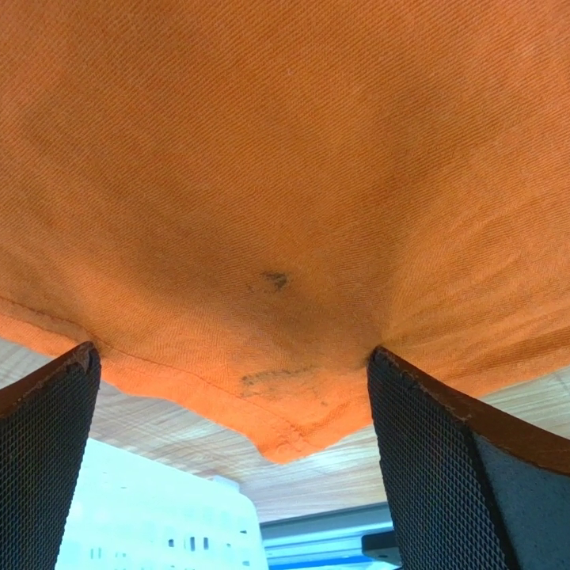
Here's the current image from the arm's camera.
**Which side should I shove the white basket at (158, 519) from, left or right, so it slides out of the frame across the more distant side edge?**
left

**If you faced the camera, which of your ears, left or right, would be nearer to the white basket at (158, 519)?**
right

